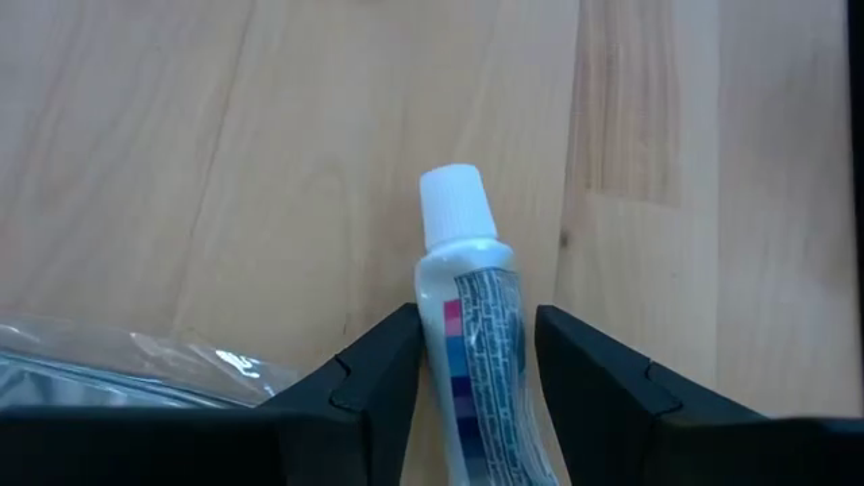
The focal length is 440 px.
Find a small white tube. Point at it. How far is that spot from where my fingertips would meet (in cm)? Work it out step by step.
Where the fingertips would meet: pixel (476, 323), depth ≈ 11.0 cm
Small white tube: pixel (466, 278), depth ≈ 9.2 cm
Forward = object depth - fingertip depth = 9.2 - 11.0 = -1.8 cm
Right of the fingertips ≈ -0.4 cm
Down from the fingertips ≈ -1.2 cm
Total distance = sqrt(forward^2 + right^2 + down^2) = sqrt((-1.8)^2 + (-0.4)^2 + (-1.2)^2) = 2.2 cm
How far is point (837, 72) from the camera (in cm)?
13.7
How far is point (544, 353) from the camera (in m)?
0.10
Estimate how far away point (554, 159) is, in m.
0.12
